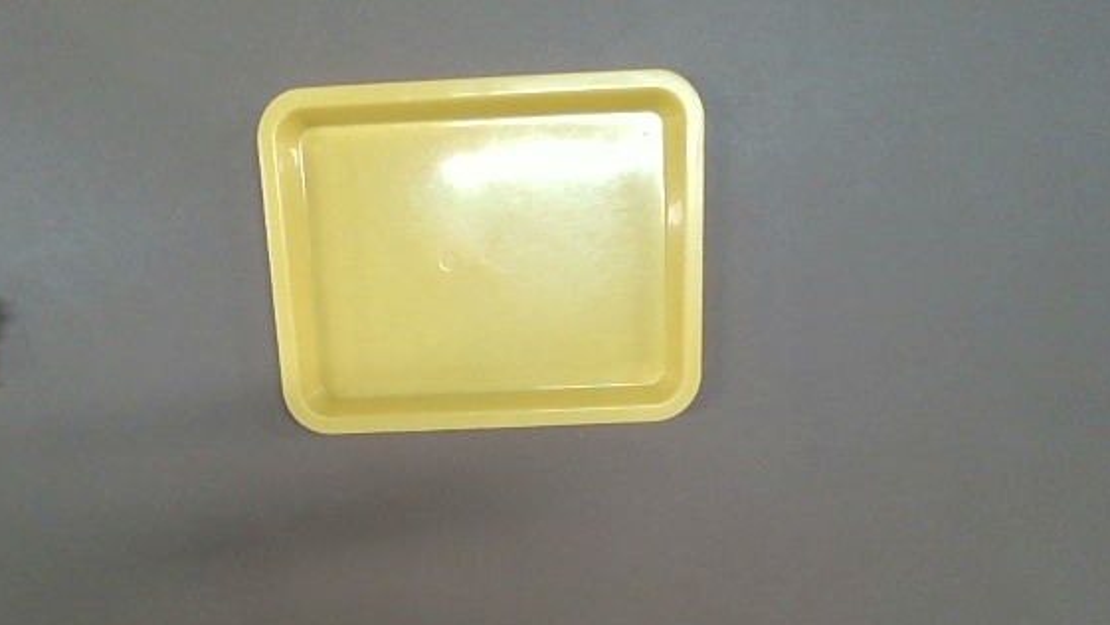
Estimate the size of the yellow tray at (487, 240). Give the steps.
Real size ≈ 32.9 cm
Opposite edges: (272, 262), (701, 243)
Size in the image = √((701 − 272)² + (262 − 243)²) = 429 px
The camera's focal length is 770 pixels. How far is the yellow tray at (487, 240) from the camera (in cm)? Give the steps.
Distance from the camera = focal length × real size ÷ size in the image = 770 × 32.9 ÷ 429 = 59.1 cm
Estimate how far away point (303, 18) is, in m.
0.58
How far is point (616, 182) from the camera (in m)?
0.59
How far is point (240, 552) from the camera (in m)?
0.68
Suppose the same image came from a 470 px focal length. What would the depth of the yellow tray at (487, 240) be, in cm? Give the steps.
Distance from the camera = focal length × real size ÷ size in the image = 470 × 32.9 ÷ 429 = 36.0 cm
